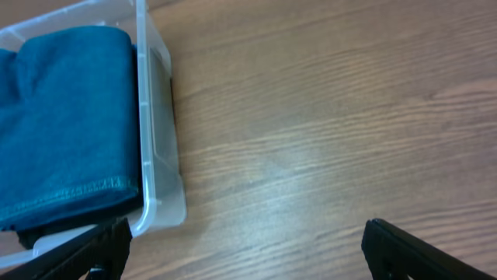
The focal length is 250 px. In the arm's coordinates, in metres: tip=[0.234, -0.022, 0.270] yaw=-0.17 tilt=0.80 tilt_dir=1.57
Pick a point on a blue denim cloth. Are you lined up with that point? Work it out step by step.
Blue denim cloth: pixel (70, 138)
Spot straight below the gripper: (280, 232)
Gap right in the image ~ -0.262 m
Gap up in the image ~ 0.112 m
Image right, in the arm's axes = (cos(yaw), sin(yaw)) = (cos(-0.17), sin(-0.17)) = (0.986, -0.169)
Image up, in the arm's axes = (-sin(yaw), cos(yaw)) = (0.169, 0.986)
Move = gap right * image right + gap up * image up = -0.262 * (0.986, -0.169) + 0.112 * (0.169, 0.986) = (-0.239, 0.155) m
Target = tip + move = (0.234, -0.022) + (-0.239, 0.155) = (-0.005, 0.133) m
Distance to move = sqrt((-0.239)**2 + 0.155**2) = 0.285 m
Lined up (within 0.02 m)? 0.285 >= 0.02, so no
